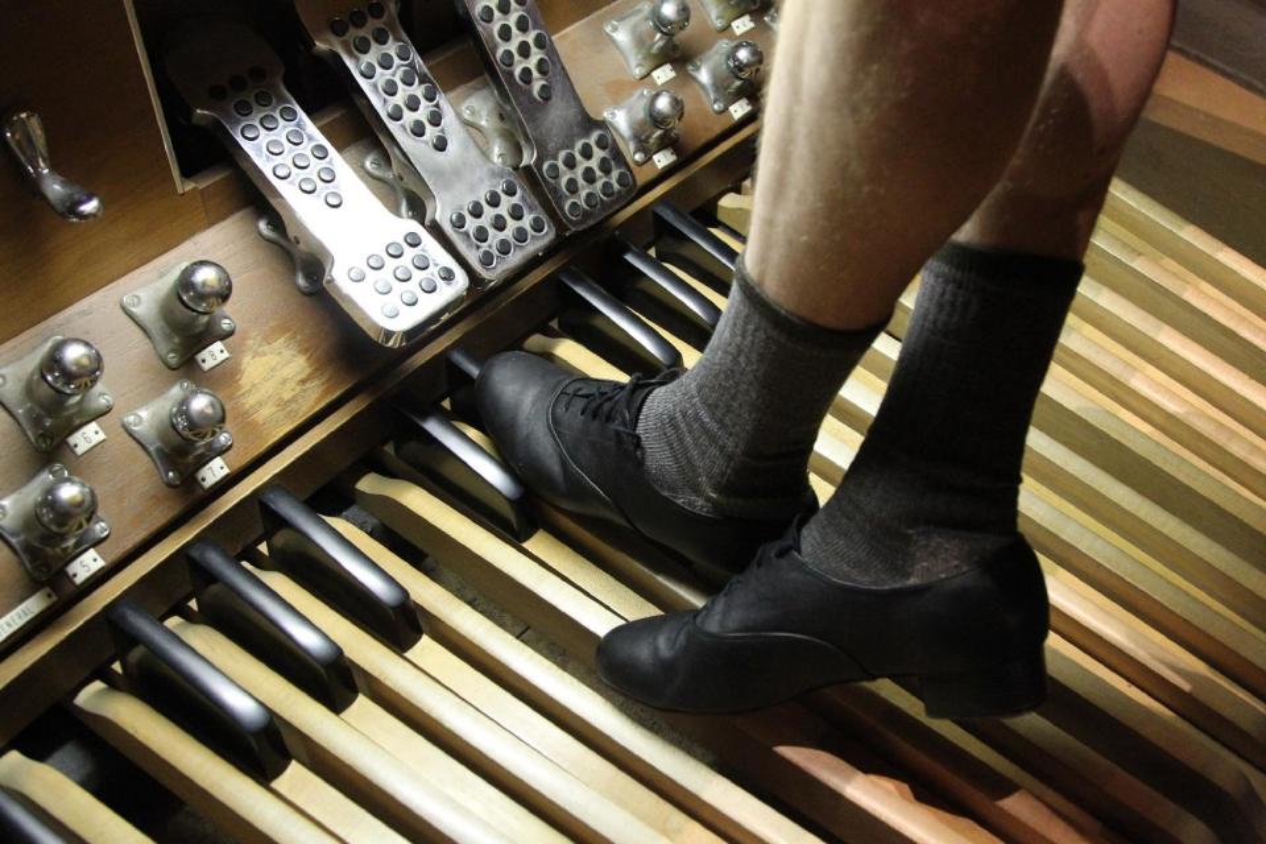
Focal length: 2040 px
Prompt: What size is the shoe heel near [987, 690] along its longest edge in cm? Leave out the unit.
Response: 7.2

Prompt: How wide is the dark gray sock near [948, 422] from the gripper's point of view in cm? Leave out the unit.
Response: 8.5

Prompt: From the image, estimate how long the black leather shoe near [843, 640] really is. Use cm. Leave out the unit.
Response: 26.7

